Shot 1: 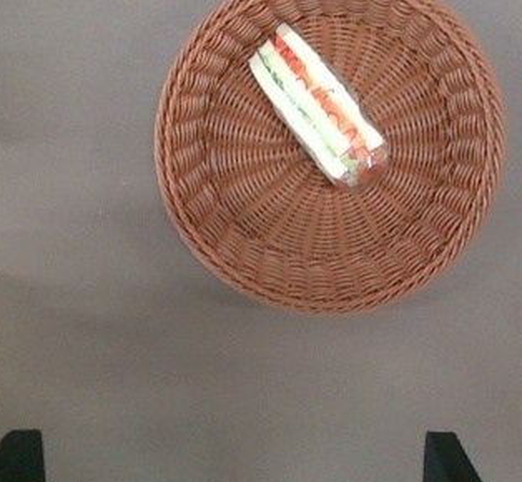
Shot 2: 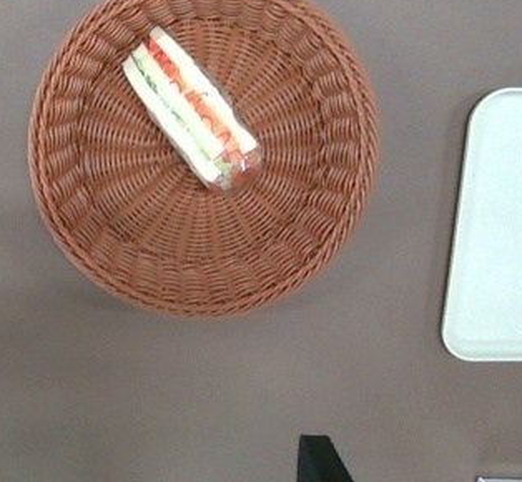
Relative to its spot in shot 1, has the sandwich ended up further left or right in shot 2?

Left

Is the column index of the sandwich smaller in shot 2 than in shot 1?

Yes

